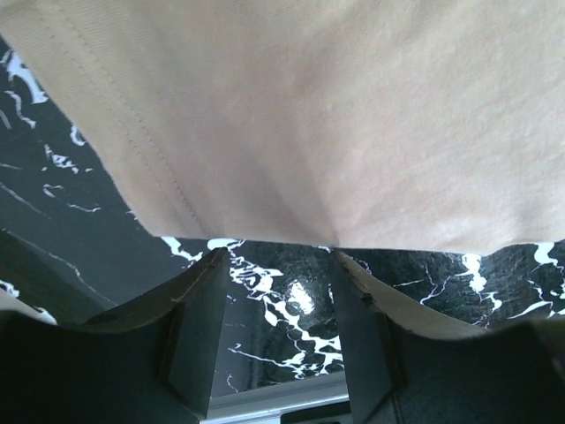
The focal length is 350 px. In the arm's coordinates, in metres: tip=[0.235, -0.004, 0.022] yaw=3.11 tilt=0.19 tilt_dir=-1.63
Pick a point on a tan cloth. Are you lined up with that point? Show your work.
Tan cloth: at (393, 124)
Where the gripper would land: (279, 237)
Gap right in the picture ≈ 0.040 m
Gap up in the picture ≈ 0.057 m
Picture right, in the arm's axes = (cos(yaw), sin(yaw)) = (cos(3.11), sin(3.11)) = (-1.000, 0.032)
Picture up, in the arm's axes = (-sin(yaw), cos(yaw)) = (-0.032, -1.000)
Move = gap right × picture right + gap up × picture up = 0.040 × (-1.000, 0.032) + 0.057 × (-0.032, -1.000) = (-0.042, -0.056) m
Target = tip + move = (0.235, -0.004) + (-0.042, -0.056) = (0.193, -0.060) m
Distance to move = √((-0.042)² + (-0.056)²) = 0.070 m
Lined up (within 0.02 m)? 0.070 ≥ 0.02, so no
